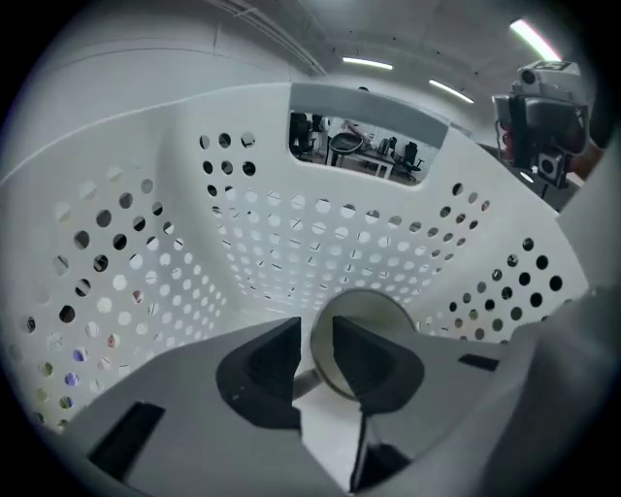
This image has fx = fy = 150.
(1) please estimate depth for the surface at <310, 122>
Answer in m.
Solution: It's 2.37 m away.
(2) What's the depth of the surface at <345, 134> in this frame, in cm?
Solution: 145 cm or so.
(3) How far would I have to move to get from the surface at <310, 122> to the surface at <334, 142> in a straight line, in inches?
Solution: Roughly 65 in in a straight line.
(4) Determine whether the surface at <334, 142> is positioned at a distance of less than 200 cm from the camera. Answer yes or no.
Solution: yes
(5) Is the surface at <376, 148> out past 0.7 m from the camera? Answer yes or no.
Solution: yes
